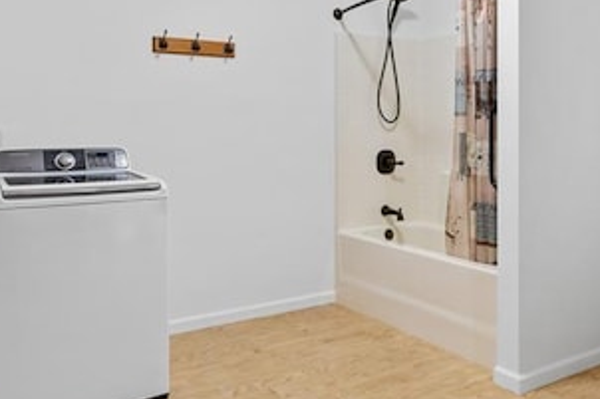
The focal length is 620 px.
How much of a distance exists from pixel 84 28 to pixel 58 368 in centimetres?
158

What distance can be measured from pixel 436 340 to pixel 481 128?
1.08m

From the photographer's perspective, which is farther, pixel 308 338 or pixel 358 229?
pixel 358 229

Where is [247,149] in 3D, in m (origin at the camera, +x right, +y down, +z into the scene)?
(-0.29, -0.29, 3.52)

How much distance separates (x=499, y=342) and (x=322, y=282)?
1.37m

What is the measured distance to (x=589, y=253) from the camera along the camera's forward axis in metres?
2.83

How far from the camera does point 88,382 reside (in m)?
2.38

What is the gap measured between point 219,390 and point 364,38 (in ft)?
7.43

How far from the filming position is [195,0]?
3259 mm

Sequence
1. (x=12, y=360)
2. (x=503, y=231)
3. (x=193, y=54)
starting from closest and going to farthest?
(x=12, y=360), (x=503, y=231), (x=193, y=54)

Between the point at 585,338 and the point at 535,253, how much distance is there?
55cm

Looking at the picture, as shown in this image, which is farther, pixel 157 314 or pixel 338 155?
pixel 338 155

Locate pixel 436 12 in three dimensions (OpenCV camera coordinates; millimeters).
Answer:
(884, -1212, 3911)

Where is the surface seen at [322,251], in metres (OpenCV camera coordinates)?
(0.14, 0.30, 3.86)

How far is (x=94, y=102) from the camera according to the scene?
3.04 metres

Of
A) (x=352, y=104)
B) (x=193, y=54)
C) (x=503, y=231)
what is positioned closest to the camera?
(x=503, y=231)

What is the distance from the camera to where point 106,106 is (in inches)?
121

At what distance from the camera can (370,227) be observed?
13.1ft

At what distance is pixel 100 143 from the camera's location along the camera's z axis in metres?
3.08

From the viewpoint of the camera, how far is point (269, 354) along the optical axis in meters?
3.11

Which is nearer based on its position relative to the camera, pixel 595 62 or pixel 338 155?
pixel 595 62

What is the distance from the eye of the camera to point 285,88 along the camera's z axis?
361 centimetres

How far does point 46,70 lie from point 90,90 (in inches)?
8.5
